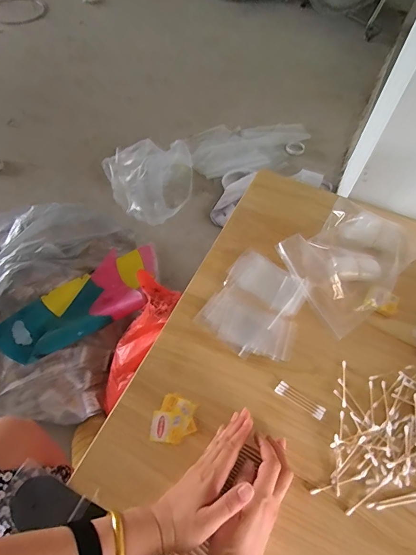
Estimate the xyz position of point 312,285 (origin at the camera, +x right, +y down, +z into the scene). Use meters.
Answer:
(0.174, 0.014, 0.600)

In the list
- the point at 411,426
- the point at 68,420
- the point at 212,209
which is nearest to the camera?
the point at 411,426

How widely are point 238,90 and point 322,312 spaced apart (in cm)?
177.5

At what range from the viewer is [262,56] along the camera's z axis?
7.005 feet

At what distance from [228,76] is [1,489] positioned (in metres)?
2.142

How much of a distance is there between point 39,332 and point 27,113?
1301 mm

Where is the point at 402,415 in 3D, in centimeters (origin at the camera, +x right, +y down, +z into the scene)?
(27.5, 19.5, 51.3)

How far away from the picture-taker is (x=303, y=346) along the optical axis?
0.567m

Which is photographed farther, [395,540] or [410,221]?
[410,221]

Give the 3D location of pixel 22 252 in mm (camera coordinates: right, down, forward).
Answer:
(-495, -66, 951)

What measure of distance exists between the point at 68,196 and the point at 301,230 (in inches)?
45.16

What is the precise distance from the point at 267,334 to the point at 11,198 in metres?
1.311

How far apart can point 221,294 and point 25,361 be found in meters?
0.619

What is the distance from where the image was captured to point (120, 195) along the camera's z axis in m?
1.371

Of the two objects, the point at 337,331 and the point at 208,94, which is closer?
the point at 337,331

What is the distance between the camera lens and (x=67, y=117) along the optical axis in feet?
5.767

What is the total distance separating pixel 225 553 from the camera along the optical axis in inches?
14.46

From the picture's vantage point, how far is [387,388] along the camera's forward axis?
21.07 inches

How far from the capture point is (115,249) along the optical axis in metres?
1.071

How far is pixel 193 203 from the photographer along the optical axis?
1431 millimetres

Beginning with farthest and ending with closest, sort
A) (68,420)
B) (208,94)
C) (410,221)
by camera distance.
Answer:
(208,94) → (68,420) → (410,221)

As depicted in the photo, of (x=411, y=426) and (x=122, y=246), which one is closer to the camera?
(x=411, y=426)

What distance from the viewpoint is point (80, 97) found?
1.779 metres
